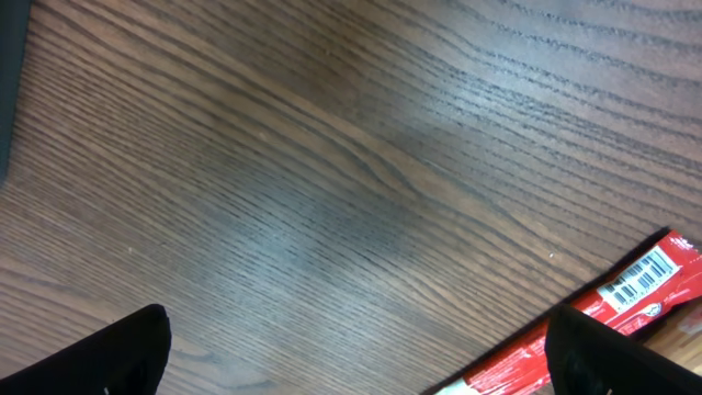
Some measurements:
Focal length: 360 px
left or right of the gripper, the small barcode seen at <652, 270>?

right

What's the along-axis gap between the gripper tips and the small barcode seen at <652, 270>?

about 6.2 cm

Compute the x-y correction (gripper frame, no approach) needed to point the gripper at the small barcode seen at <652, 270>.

14.0 cm right / 3.0 cm down

